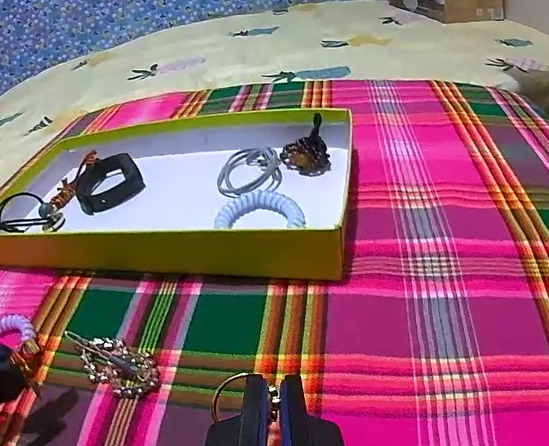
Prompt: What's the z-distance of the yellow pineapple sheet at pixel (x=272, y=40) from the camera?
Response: approx. 1.042 m

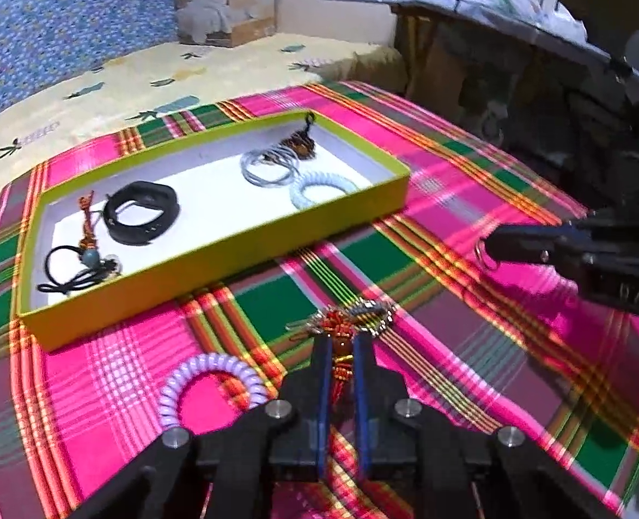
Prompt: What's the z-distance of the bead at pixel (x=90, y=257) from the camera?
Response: approx. 0.184 m

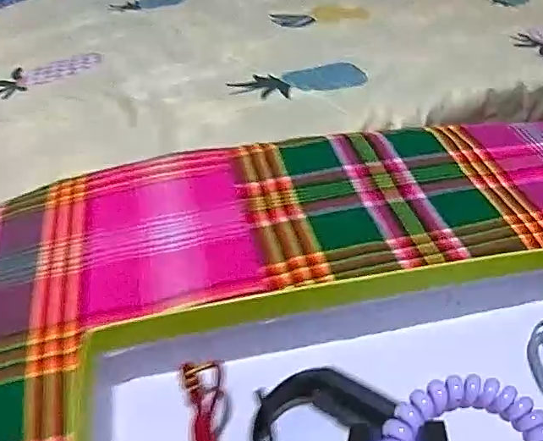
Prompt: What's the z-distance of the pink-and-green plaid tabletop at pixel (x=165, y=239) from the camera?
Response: approx. 0.286 m

